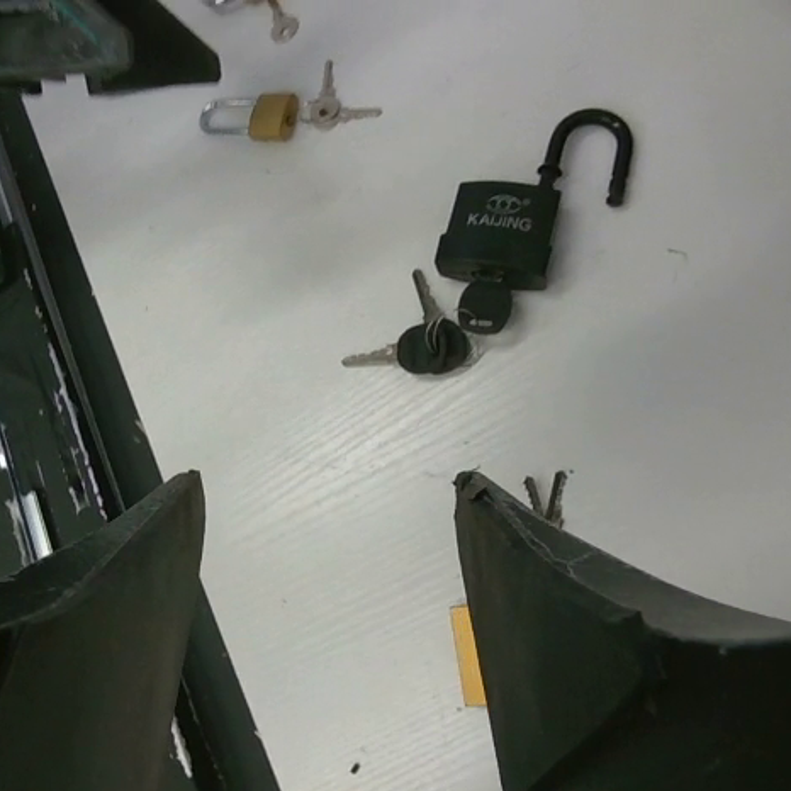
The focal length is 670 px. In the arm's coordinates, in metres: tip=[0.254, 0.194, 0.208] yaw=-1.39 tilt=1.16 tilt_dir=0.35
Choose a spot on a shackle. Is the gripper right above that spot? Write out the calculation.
Shackle: pixel (596, 117)
Going straight down, the gripper lands at: (478, 532)
Error right in the image ≈ 0.074 m
Error up in the image ≈ 0.209 m
Image right, in the arm's axes = (cos(yaw), sin(yaw)) = (cos(-1.39), sin(-1.39)) = (0.180, -0.984)
Image up, in the arm's axes = (-sin(yaw), cos(yaw)) = (0.984, 0.180)
Move = error right × image right + error up × image up = 0.074 × (0.180, -0.984) + 0.209 × (0.984, 0.180) = (0.219, -0.035) m
New position = tip + move = (0.254, 0.194) + (0.219, -0.035) = (0.473, 0.159) m
Distance to move = √(0.219² + (-0.035)²) = 0.222 m
Lined up (within 0.02 m)? 0.222 ≥ 0.02, so no
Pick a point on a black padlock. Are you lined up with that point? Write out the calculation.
Black padlock: pixel (498, 238)
Going straight down, the gripper lands at: (478, 532)
Error right in the image ≈ 0.022 m
Error up in the image ≈ 0.140 m
Image right, in the arm's axes = (cos(yaw), sin(yaw)) = (cos(-1.39), sin(-1.39)) = (0.180, -0.984)
Image up, in the arm's axes = (-sin(yaw), cos(yaw)) = (0.984, 0.180)
Move = error right × image right + error up × image up = 0.022 × (0.180, -0.984) + 0.140 × (0.984, 0.180) = (0.142, 0.004) m
New position = tip + move = (0.254, 0.194) + (0.142, 0.004) = (0.396, 0.198) m
Distance to move = √(0.142² + 0.004²) = 0.142 m
Lined up (within 0.02 m)? 0.142 ≥ 0.02, so no
